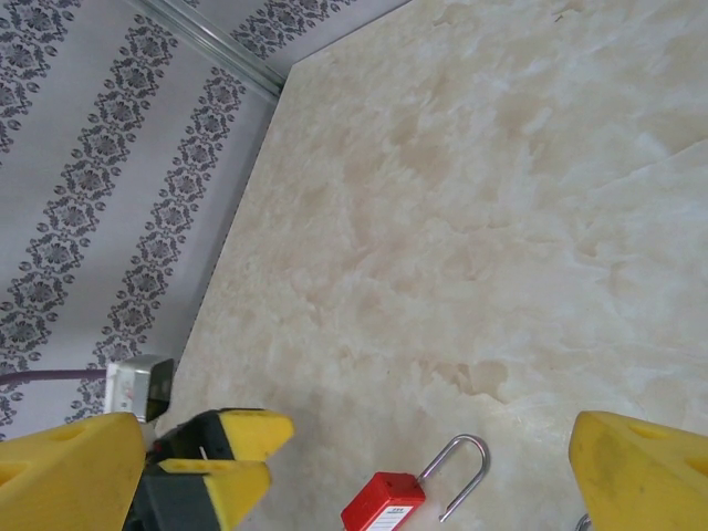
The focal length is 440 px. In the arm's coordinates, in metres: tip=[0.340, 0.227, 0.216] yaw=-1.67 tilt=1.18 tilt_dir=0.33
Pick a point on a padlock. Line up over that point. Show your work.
Padlock: pixel (389, 498)
Where the gripper would land: (648, 489)
Gap right in the picture ≈ -0.138 m
Gap up in the picture ≈ 0.002 m
Picture right, in the arm's axes = (cos(yaw), sin(yaw)) = (cos(-1.67), sin(-1.67)) = (-0.099, -0.995)
Picture up, in the arm's axes = (-sin(yaw), cos(yaw)) = (0.995, -0.099)
Move = gap right * picture right + gap up * picture up = -0.138 * (-0.099, -0.995) + 0.002 * (0.995, -0.099) = (0.016, 0.137) m
Goal = tip + move = (0.340, 0.227) + (0.016, 0.137) = (0.356, 0.364) m
Length of the move = sqrt(0.016^2 + 0.137^2) = 0.138 m
Lined up already (within 0.02 m)? 0.138 >= 0.02, so no
